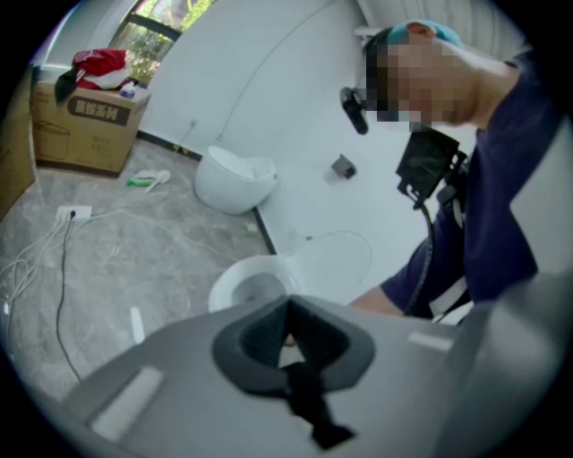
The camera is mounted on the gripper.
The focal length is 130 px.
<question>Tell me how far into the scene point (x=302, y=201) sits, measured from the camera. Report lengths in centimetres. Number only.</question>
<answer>124.1</answer>
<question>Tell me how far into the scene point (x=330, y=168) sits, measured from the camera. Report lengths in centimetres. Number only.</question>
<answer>110.9</answer>
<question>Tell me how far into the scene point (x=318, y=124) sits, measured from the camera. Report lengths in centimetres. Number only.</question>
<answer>124.0</answer>
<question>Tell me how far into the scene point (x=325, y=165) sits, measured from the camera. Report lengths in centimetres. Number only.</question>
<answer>114.2</answer>
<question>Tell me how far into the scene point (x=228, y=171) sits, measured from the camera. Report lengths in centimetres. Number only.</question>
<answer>91.6</answer>
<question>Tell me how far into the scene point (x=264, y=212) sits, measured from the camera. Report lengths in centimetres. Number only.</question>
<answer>151.8</answer>
